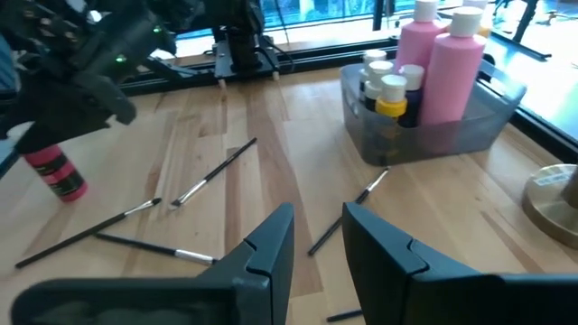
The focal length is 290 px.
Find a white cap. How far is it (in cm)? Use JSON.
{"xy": [412, 71], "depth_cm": 33.4}
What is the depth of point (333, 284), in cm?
25.8
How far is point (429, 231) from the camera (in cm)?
29.2
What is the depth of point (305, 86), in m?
0.548
